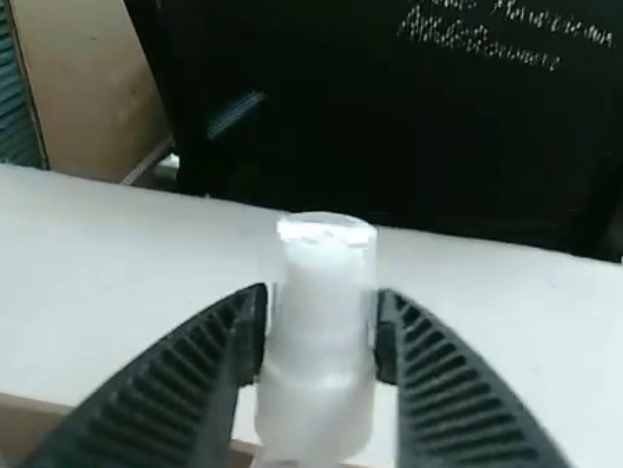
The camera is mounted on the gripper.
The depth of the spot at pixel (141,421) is 92 mm.
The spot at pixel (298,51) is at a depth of 487 mm.
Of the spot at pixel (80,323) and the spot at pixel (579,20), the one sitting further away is the spot at pixel (579,20).
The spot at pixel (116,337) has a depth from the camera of 326 mm.
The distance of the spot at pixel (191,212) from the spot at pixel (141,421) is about 334 mm.
